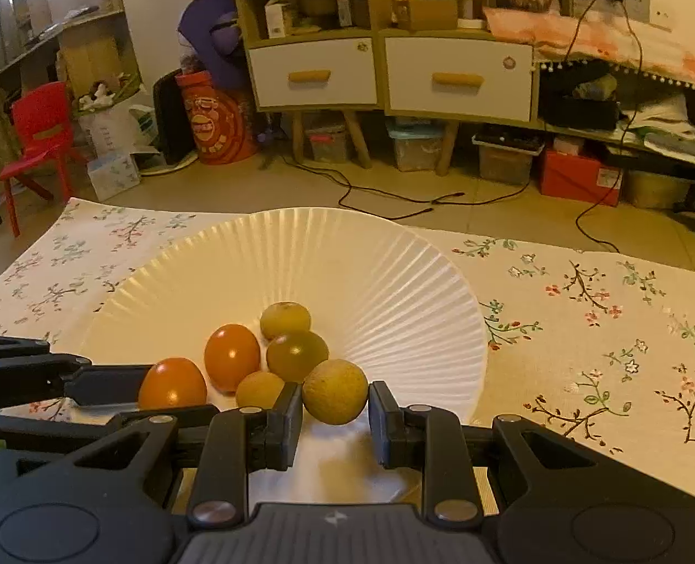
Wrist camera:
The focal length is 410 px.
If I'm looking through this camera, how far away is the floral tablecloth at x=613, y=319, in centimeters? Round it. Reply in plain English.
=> The estimated depth of the floral tablecloth at x=613, y=319 from the camera is 22 centimeters.
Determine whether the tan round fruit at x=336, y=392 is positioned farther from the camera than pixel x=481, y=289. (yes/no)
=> No
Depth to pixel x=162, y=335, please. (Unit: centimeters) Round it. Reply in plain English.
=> The range from the camera to pixel x=162, y=335 is 22 centimeters.
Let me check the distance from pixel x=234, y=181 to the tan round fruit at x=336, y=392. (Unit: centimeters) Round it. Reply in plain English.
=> The actual distance between pixel x=234, y=181 and the tan round fruit at x=336, y=392 is close to 119 centimeters.
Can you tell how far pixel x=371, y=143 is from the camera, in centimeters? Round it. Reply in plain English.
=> The range from the camera to pixel x=371, y=143 is 117 centimeters.
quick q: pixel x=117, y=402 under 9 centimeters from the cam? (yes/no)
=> No
